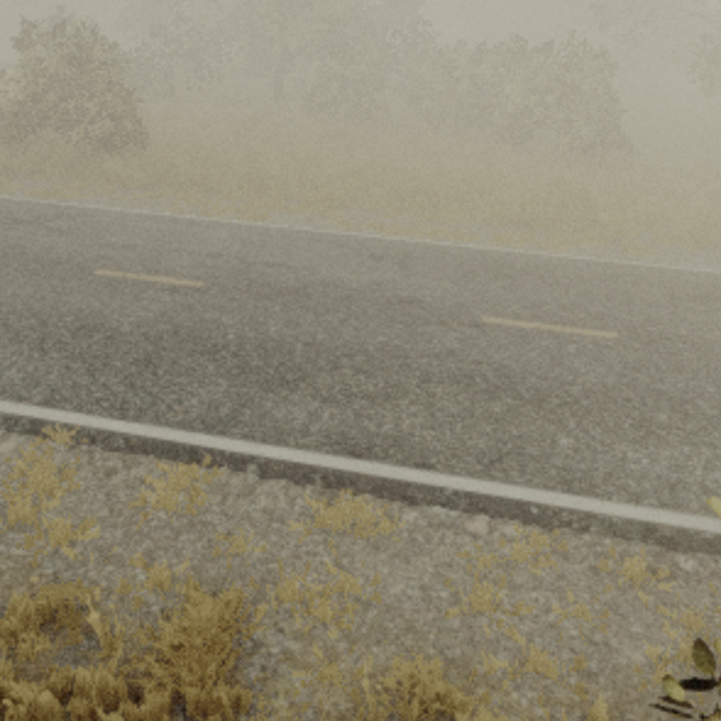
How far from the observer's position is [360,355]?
32.0 feet

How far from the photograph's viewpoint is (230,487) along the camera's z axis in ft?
25.4

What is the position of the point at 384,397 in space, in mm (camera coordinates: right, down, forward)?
(263, 339, 8954)

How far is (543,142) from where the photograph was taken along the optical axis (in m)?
22.8

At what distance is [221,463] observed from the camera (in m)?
7.98

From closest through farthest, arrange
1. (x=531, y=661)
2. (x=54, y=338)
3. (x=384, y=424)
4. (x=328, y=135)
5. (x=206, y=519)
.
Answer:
1. (x=531, y=661)
2. (x=206, y=519)
3. (x=384, y=424)
4. (x=54, y=338)
5. (x=328, y=135)

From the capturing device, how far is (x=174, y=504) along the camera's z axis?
7.46 meters

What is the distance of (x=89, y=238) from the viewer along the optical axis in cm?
1326

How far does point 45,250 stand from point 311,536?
309 inches

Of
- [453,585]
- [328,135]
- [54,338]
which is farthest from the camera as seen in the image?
[328,135]

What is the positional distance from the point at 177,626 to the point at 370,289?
7.00m

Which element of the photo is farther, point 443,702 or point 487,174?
point 487,174

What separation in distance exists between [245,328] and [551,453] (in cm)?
419

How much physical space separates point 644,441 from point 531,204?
358 inches

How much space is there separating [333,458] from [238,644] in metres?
2.21

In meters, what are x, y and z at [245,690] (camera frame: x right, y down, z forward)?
(-0.75, 2.05, 5.57)

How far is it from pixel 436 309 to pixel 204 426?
4094 millimetres

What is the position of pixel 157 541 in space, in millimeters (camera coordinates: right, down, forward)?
(-1733, 1464, 7060)

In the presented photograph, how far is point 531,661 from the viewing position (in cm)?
606

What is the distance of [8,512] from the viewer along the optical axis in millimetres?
7118

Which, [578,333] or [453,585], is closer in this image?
[453,585]

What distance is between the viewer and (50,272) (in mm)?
11692

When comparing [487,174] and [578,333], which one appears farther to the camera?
[487,174]
